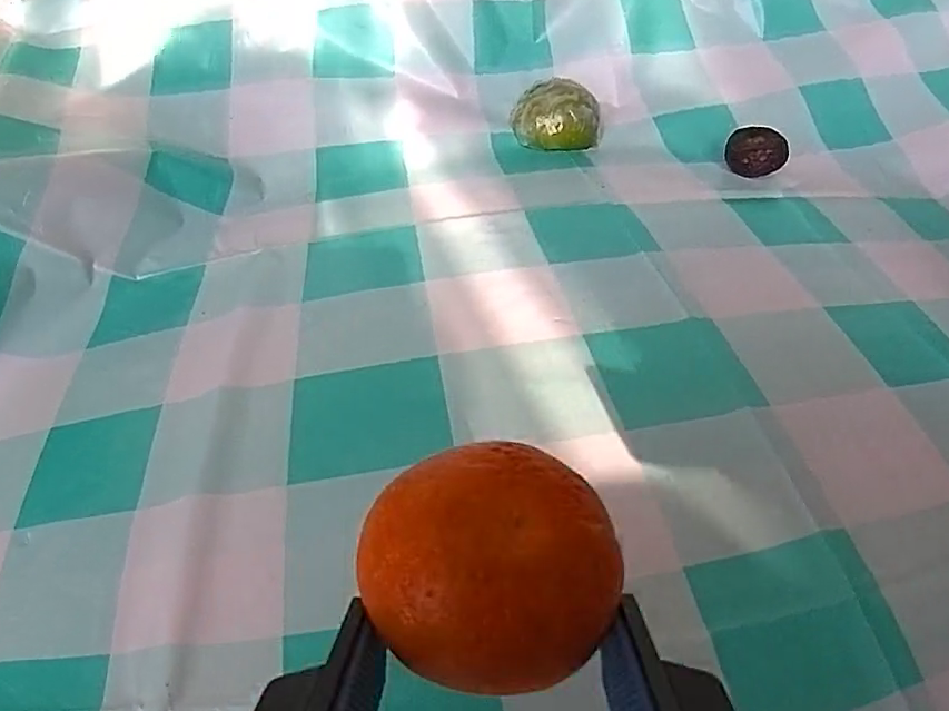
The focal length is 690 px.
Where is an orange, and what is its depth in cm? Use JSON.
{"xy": [490, 562], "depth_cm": 9.8}
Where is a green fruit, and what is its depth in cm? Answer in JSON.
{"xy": [557, 115], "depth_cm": 39.4}
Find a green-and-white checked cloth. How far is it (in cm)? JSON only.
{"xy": [51, 341], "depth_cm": 28.8}
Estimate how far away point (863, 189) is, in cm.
37.1
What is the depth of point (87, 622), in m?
0.18
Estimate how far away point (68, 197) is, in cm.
28.4
